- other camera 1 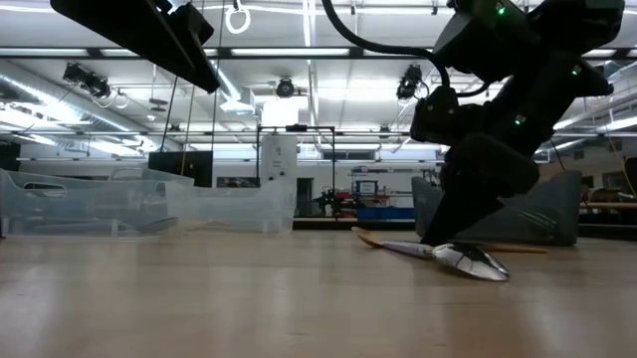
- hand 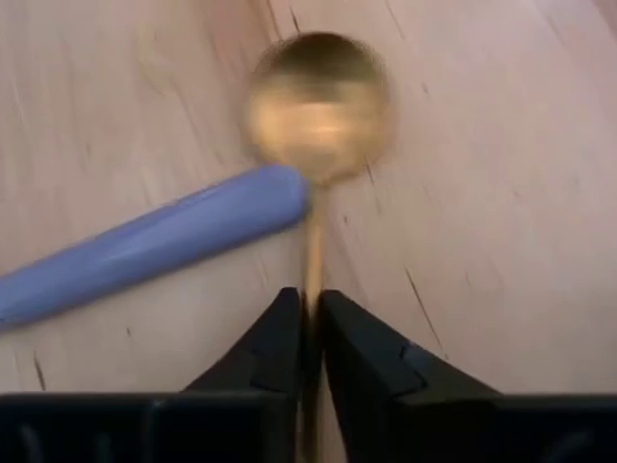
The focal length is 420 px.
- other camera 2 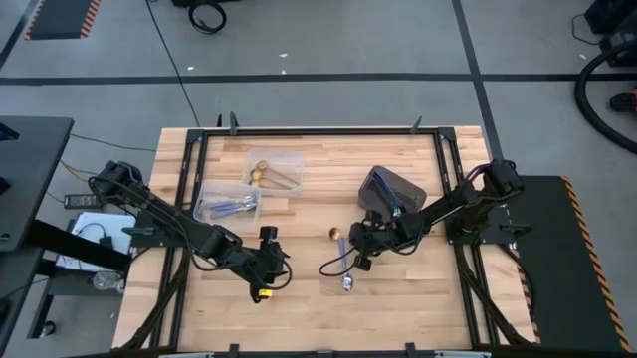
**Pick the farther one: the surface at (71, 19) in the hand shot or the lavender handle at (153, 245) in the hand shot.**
Probably the surface at (71, 19) in the hand shot.

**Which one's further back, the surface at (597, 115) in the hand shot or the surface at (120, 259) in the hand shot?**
the surface at (597, 115) in the hand shot

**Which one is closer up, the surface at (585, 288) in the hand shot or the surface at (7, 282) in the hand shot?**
The surface at (7, 282) in the hand shot is closer.

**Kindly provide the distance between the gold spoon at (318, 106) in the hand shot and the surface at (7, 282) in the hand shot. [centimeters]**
They're about 9.7 cm apart.

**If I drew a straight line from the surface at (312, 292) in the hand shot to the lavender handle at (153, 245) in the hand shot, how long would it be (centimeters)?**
It's about 4.4 cm.

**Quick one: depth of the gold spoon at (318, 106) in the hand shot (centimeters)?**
About 12.1 cm.

